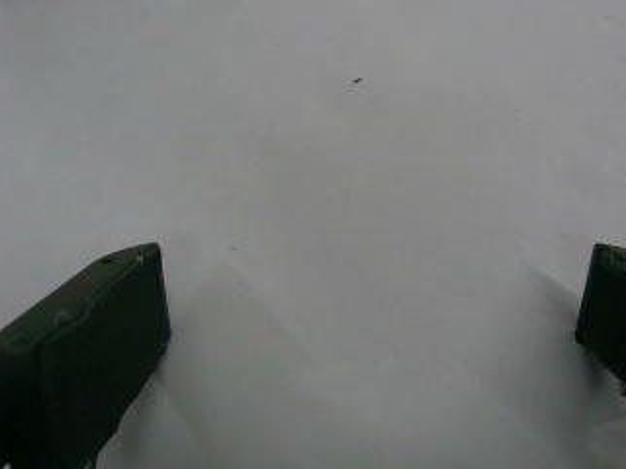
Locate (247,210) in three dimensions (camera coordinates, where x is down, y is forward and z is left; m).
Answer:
(-0.006, 0.112, 0.017)

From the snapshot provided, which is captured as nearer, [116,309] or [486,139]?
[116,309]

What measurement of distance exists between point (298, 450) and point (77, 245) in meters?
0.074

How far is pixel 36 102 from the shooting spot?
0.134m

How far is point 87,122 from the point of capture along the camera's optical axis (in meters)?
0.129

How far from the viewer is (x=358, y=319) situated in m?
0.098

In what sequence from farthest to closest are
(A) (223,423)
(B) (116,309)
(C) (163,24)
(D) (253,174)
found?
(C) (163,24)
(D) (253,174)
(A) (223,423)
(B) (116,309)

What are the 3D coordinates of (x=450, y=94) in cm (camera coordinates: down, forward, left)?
(-4.2, 12.7, -4.2)

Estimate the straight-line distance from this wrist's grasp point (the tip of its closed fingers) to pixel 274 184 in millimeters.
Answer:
32

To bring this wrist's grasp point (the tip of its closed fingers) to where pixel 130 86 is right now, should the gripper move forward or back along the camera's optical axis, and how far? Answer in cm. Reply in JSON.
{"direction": "forward", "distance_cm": 2.2}

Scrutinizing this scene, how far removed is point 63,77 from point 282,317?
0.107m

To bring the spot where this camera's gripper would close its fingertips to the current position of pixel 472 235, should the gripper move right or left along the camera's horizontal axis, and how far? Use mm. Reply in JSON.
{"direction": "right", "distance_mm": 26}

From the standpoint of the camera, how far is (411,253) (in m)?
0.105

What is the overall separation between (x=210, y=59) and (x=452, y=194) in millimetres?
88

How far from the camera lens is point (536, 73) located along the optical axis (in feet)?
0.424

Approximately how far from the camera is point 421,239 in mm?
106

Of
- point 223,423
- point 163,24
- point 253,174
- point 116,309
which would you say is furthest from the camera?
point 163,24

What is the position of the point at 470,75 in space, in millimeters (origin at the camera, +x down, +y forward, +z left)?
(-50, 130, -49)

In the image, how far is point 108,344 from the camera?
6.7cm

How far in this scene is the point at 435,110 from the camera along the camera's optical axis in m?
0.124

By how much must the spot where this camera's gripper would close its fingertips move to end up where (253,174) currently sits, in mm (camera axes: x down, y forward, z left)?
(-23, 5, 31)

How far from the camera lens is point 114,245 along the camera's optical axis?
11.0 cm

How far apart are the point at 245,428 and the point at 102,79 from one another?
114 mm

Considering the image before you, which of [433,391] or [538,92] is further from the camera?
[538,92]

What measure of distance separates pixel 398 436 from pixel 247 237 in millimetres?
58

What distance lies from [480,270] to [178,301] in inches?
2.87

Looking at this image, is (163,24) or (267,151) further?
(163,24)
